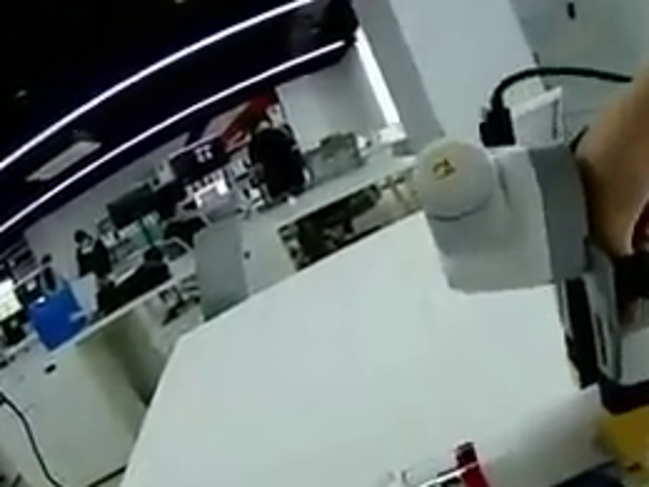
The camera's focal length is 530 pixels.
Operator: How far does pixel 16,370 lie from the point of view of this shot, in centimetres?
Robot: Roughly 251.3 centimetres.
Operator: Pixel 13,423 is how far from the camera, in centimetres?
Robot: Looks like 237.4 centimetres.
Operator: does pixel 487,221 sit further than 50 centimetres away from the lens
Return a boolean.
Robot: False
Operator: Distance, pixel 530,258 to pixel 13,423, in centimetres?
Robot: About 295.3 centimetres.
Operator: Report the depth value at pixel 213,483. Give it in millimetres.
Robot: Maybe 475 millimetres.
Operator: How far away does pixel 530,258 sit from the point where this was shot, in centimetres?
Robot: About 22.3 centimetres from the camera.
